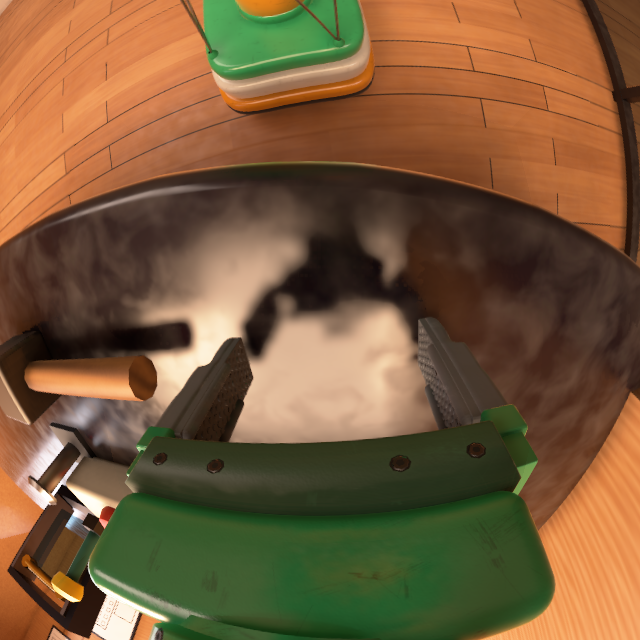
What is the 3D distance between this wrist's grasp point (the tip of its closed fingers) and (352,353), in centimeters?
1.7

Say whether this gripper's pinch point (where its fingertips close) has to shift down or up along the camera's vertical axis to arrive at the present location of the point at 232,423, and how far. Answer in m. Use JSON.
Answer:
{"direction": "down", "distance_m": 0.031}

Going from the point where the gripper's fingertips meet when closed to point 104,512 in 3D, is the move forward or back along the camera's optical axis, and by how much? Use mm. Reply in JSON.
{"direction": "forward", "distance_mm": 32}

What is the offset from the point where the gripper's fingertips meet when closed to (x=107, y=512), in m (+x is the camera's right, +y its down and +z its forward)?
(-0.223, 0.180, 0.032)

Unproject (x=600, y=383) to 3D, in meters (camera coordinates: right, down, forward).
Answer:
(0.254, 0.058, 0.163)

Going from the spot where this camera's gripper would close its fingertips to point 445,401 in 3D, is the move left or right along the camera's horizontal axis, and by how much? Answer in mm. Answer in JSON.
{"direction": "right", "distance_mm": 43}

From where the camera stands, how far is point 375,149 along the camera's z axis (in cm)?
76.3

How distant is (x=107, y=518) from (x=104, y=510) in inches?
0.47

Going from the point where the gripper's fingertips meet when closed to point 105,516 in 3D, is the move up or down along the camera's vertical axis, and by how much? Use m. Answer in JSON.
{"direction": "down", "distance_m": 0.184}

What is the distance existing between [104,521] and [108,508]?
0.016 metres

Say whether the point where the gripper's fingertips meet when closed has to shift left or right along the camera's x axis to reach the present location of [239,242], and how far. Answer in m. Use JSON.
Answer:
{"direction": "left", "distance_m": 0.048}

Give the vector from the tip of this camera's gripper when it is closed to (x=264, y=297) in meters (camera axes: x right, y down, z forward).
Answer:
(-0.036, -0.029, 0.000)

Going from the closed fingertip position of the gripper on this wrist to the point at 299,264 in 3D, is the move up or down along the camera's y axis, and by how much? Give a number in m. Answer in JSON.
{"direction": "up", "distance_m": 0.045}

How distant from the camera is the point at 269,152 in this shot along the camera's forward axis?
0.786m

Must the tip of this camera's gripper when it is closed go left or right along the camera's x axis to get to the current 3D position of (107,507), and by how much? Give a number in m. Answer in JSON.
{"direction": "left", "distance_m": 0.228}

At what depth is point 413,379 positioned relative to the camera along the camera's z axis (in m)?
0.168

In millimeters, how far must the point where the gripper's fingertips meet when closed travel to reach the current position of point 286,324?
29

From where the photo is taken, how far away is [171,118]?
28.82 inches

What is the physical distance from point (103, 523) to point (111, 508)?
0.072ft

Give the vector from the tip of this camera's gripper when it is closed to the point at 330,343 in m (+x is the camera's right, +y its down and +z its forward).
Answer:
(0.000, -0.003, 0.009)
